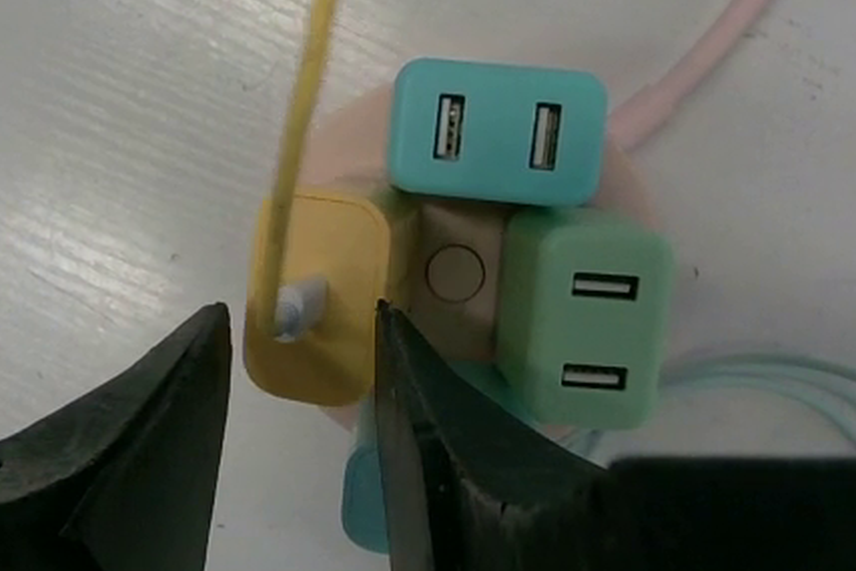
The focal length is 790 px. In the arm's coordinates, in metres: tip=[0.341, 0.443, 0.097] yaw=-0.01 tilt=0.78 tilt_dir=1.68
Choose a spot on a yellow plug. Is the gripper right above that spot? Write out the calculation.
Yellow plug: pixel (353, 237)
Where the gripper would land: (298, 326)
Gap right in the image ≈ 0.010 m
Gap up in the image ≈ 0.016 m
Image right, in the arm's axes = (cos(yaw), sin(yaw)) = (cos(-0.01), sin(-0.01)) = (1.000, -0.010)
Image up, in the arm's axes = (-sin(yaw), cos(yaw)) = (0.010, 1.000)
Move = gap right * image right + gap up * image up = 0.010 * (1.000, -0.010) + 0.016 * (0.010, 1.000) = (0.010, 0.016) m
Goal = tip + move = (0.341, 0.443) + (0.010, 0.016) = (0.351, 0.459) m
Length of the move = sqrt(0.010^2 + 0.016^2) = 0.019 m
Lined up (within 0.02 m)? 0.019 < 0.02, so yes
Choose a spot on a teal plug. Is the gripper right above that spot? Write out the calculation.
Teal plug: pixel (496, 133)
Where the gripper would land: (298, 326)
Gap right in the image ≈ 0.037 m
Gap up in the image ≈ 0.036 m
Image right, in the arm's axes = (cos(yaw), sin(yaw)) = (cos(-0.01), sin(-0.01)) = (1.000, -0.010)
Image up, in the arm's axes = (-sin(yaw), cos(yaw)) = (0.010, 1.000)
Move = gap right * image right + gap up * image up = 0.037 * (1.000, -0.010) + 0.036 * (0.010, 1.000) = (0.037, 0.036) m
Goal = tip + move = (0.341, 0.443) + (0.037, 0.036) = (0.378, 0.479) m
Length of the move = sqrt(0.037^2 + 0.036^2) = 0.052 m
Lined up (within 0.02 m)? 0.052 >= 0.02, so no
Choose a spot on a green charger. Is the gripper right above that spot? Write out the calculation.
Green charger: pixel (584, 293)
Where the gripper would land: (298, 326)
Gap right in the image ≈ 0.054 m
Gap up in the image ≈ 0.006 m
Image right, in the arm's axes = (cos(yaw), sin(yaw)) = (cos(-0.01), sin(-0.01)) = (1.000, -0.010)
Image up, in the arm's axes = (-sin(yaw), cos(yaw)) = (0.010, 1.000)
Move = gap right * image right + gap up * image up = 0.054 * (1.000, -0.010) + 0.006 * (0.010, 1.000) = (0.054, 0.005) m
Goal = tip + move = (0.341, 0.443) + (0.054, 0.005) = (0.395, 0.448) m
Length of the move = sqrt(0.054^2 + 0.005^2) = 0.054 m
Lined up (within 0.02 m)? 0.054 >= 0.02, so no
